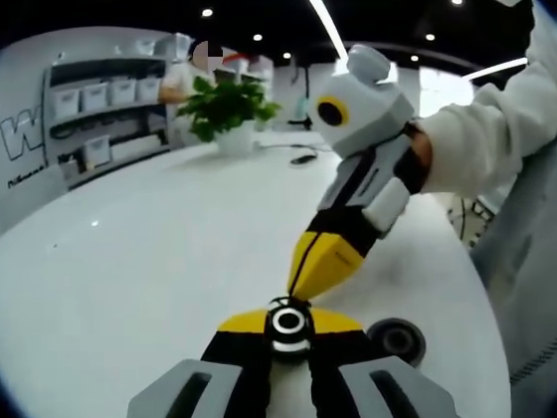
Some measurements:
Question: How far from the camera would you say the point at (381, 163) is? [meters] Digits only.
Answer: 0.130

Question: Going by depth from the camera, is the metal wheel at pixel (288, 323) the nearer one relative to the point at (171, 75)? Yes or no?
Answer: yes

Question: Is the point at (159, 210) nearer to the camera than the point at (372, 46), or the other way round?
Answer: point at (159, 210)

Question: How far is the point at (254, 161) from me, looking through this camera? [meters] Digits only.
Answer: 0.635

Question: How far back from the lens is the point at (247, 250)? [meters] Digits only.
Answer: 0.220

